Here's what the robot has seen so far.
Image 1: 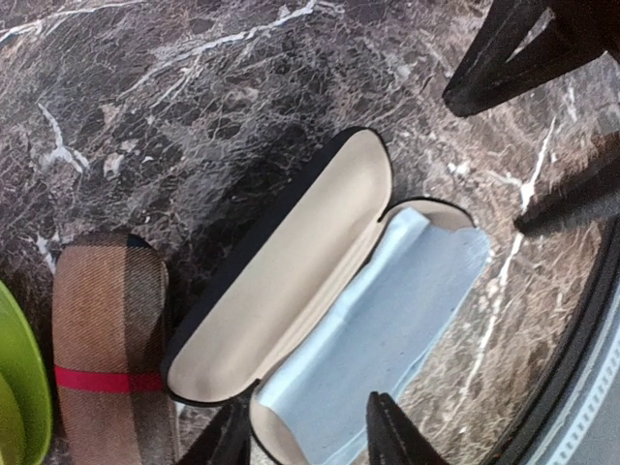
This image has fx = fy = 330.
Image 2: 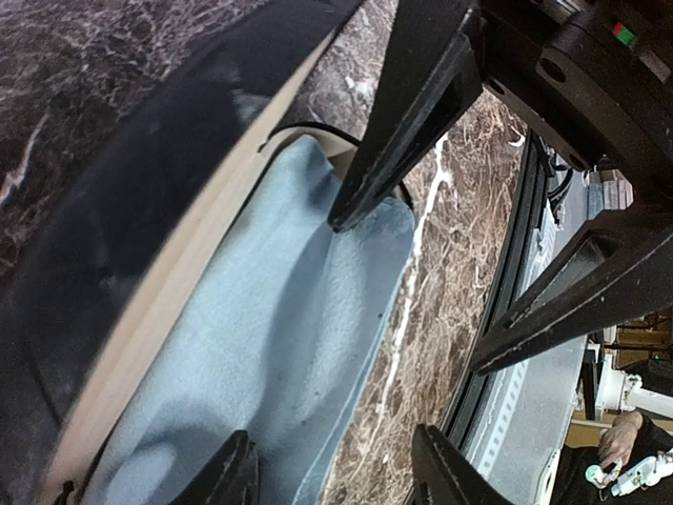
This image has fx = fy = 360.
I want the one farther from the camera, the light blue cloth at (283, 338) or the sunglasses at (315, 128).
the sunglasses

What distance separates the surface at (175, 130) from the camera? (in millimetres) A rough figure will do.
101mm

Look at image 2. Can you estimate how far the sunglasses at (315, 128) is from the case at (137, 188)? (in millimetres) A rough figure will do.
74mm

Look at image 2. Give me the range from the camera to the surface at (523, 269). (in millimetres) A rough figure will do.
294mm

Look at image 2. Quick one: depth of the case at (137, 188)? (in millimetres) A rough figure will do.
93mm

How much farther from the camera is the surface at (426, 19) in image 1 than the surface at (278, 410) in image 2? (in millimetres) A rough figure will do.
122mm

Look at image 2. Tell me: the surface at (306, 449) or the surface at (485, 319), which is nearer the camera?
the surface at (306, 449)

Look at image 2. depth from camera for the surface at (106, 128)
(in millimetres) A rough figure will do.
86mm

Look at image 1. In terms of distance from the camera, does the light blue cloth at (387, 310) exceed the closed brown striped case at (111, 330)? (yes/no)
yes

